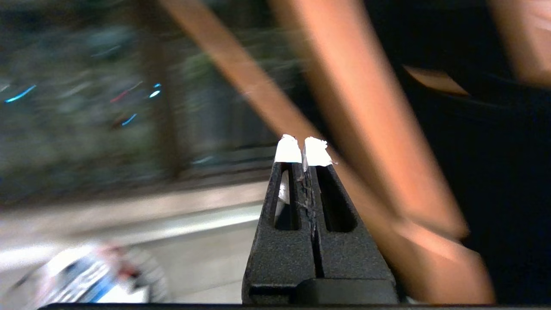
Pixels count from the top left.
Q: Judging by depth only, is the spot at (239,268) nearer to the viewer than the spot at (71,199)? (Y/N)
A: N
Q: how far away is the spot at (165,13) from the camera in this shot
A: The distance between the camera and the spot at (165,13) comes out to 68.7 cm.
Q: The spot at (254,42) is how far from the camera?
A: The distance between the lens and the spot at (254,42) is 79.5 cm.
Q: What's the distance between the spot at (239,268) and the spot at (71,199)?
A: Measured in 3D, the distance from the spot at (239,268) to the spot at (71,199) is 72.0 cm.
